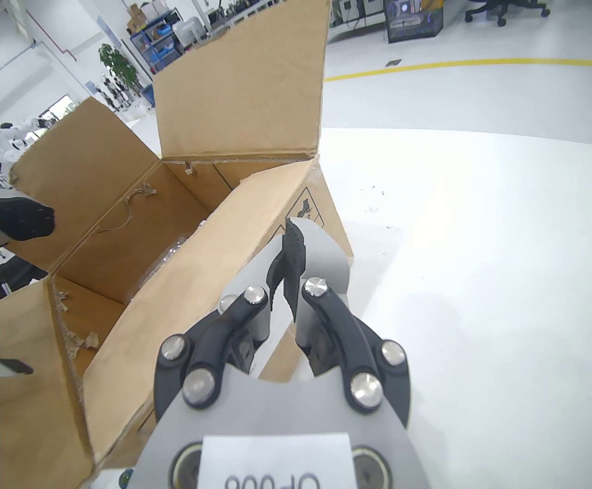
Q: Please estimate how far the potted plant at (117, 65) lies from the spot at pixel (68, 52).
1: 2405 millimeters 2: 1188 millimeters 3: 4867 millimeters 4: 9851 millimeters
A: 2
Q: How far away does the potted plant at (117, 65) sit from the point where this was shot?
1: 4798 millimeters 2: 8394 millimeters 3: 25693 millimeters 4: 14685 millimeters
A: 1
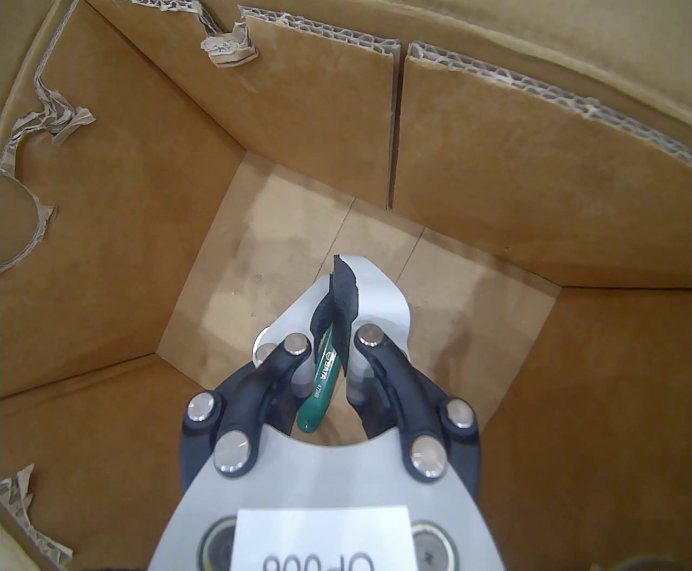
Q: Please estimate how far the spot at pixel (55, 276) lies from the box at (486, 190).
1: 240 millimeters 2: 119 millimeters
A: 1
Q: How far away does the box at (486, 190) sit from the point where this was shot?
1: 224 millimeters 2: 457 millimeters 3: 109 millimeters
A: 3
